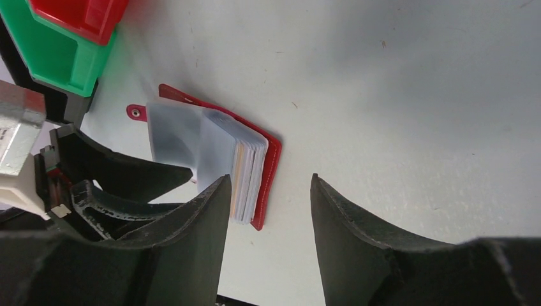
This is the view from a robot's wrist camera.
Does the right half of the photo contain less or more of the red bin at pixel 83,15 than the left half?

less

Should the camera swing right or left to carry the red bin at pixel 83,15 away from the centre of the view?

right

